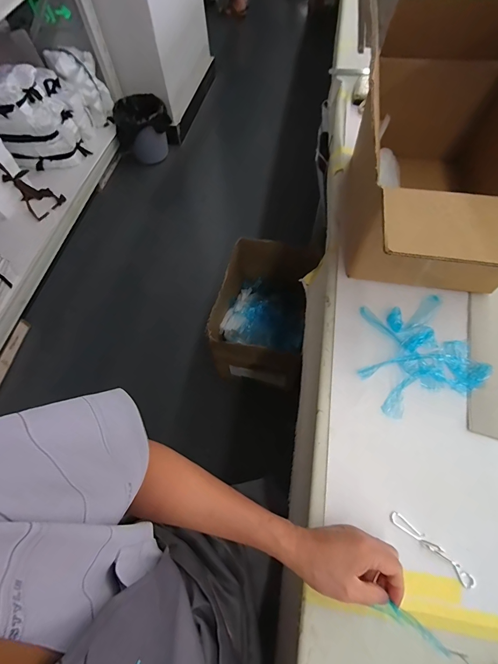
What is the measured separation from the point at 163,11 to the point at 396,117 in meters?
1.692

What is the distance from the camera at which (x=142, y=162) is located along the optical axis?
75.68 inches

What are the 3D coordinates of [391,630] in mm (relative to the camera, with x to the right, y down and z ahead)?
(158, 331, 363)

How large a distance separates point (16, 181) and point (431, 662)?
1.953 meters

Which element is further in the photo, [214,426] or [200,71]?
[200,71]

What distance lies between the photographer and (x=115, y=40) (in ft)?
5.430

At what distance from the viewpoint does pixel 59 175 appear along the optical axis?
5.364 feet

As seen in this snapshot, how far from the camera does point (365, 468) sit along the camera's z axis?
0.445 meters

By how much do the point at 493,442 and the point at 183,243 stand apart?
192.6cm

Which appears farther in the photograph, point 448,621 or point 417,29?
point 417,29

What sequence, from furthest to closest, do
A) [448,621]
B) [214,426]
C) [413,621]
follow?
[214,426], [448,621], [413,621]

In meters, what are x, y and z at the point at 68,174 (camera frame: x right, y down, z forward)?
(-0.916, -0.799, 1.654)

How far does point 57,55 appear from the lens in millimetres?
1561

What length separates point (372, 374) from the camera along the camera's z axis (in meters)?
0.505

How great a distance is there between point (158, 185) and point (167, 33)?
738 millimetres

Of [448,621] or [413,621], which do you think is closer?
[413,621]

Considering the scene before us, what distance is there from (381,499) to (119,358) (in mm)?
1245

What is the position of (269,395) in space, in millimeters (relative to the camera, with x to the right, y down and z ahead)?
(74, 232, 1201)

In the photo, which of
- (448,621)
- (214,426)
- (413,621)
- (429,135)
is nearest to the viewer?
(413,621)

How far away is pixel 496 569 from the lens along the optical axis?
394mm

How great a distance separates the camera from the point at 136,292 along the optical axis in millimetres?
1454

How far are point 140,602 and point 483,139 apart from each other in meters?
0.919

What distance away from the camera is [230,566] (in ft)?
1.554
